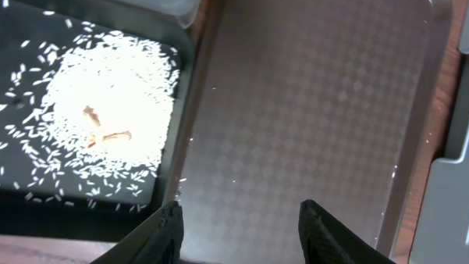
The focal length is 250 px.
the brown tray at (328, 48) lateral displacement relative to the gripper - 0.105 m right.
the brown tray at (328, 48) axial distance ahead of gripper - 0.230 m.
the black tray at (19, 217) forward separation from the fingertips along the tool axis - 0.080 m.
